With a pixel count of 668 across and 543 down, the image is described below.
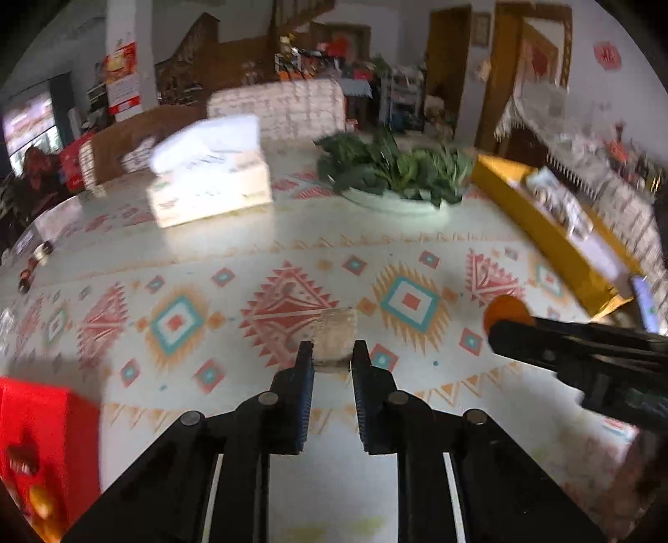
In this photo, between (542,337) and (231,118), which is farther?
(231,118)

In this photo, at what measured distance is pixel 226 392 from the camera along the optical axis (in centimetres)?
13.8

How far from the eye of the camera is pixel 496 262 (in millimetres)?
226

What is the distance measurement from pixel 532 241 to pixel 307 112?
26.56 inches

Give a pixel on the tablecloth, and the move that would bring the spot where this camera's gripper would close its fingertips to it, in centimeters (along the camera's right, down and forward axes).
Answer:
(180, 321), offset (-11.7, -0.4, 4.0)

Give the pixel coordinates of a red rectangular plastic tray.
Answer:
(45, 438)

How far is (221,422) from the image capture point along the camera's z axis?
7.2cm

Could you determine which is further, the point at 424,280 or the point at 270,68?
the point at 270,68

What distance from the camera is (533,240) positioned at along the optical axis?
0.257m

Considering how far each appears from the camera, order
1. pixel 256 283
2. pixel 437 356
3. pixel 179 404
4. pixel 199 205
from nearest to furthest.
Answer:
pixel 179 404 → pixel 437 356 → pixel 256 283 → pixel 199 205

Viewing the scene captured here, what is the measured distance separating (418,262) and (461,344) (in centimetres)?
8.6

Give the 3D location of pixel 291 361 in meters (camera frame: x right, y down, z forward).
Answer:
(-0.026, 0.051, 0.156)

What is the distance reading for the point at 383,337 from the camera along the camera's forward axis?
169mm

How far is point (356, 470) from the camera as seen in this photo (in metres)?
0.110

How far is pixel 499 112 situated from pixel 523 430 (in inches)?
110.41

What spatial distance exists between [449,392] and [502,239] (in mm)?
209

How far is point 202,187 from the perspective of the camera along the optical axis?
0.233m

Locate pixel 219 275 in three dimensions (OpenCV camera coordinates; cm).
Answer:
(-9.7, -0.5, 20.4)

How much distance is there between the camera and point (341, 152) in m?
0.299
